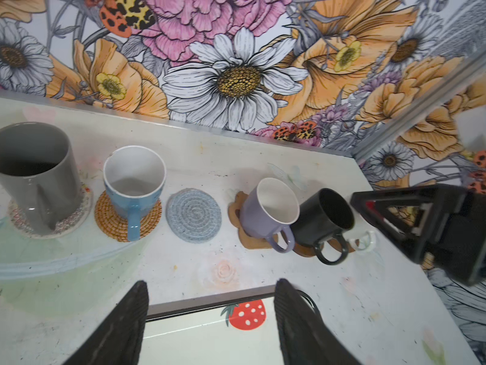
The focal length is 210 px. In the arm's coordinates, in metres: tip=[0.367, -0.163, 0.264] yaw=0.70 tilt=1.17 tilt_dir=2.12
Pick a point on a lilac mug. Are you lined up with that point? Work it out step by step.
Lilac mug: at (281, 204)
Going straight down, the gripper lands at: (149, 333)
Error right in the picture ≈ 0.215 m
Error up in the picture ≈ 0.193 m
Picture right, in the arm's axes = (cos(yaw), sin(yaw)) = (cos(0.70), sin(0.70)) = (0.765, 0.644)
Picture up, in the arm's axes = (-sin(yaw), cos(yaw)) = (-0.644, 0.765)
Move = error right × picture right + error up × picture up = 0.215 × (0.765, 0.644) + 0.193 × (-0.644, 0.765) = (0.040, 0.286) m
New position = tip + move = (0.367, -0.163) + (0.040, 0.286) = (0.407, 0.123) m
Distance to move = √(0.040² + 0.286²) = 0.289 m
Lined up (within 0.02 m)? 0.289 ≥ 0.02, so no
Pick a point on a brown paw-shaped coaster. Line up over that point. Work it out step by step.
Brown paw-shaped coaster: at (253, 244)
Going straight down, the gripper lands at: (149, 333)
Error right in the picture ≈ 0.176 m
Error up in the picture ≈ 0.136 m
Picture right, in the arm's axes = (cos(yaw), sin(yaw)) = (cos(0.70), sin(0.70)) = (0.765, 0.644)
Picture up, in the arm's axes = (-sin(yaw), cos(yaw)) = (-0.644, 0.765)
Move = error right × picture right + error up × picture up = 0.176 × (0.765, 0.644) + 0.136 × (-0.644, 0.765) = (0.047, 0.217) m
New position = tip + move = (0.367, -0.163) + (0.047, 0.217) = (0.414, 0.054) m
Distance to move = √(0.047² + 0.217²) = 0.222 m
Lined up already (within 0.02 m)? 0.222 ≥ 0.02, so no
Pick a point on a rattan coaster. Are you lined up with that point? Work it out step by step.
Rattan coaster: at (111, 223)
Going straight down, the gripper lands at: (149, 333)
Error right in the picture ≈ -0.085 m
Error up in the picture ≈ 0.135 m
Picture right, in the arm's axes = (cos(yaw), sin(yaw)) = (cos(0.70), sin(0.70)) = (0.765, 0.644)
Picture up, in the arm's axes = (-sin(yaw), cos(yaw)) = (-0.644, 0.765)
Move = error right × picture right + error up × picture up = -0.085 × (0.765, 0.644) + 0.135 × (-0.644, 0.765) = (-0.152, 0.049) m
New position = tip + move = (0.367, -0.163) + (-0.152, 0.049) = (0.215, -0.114) m
Distance to move = √((-0.152)² + 0.049²) = 0.160 m
Lined up (within 0.02 m)? 0.160 ≥ 0.02, so no
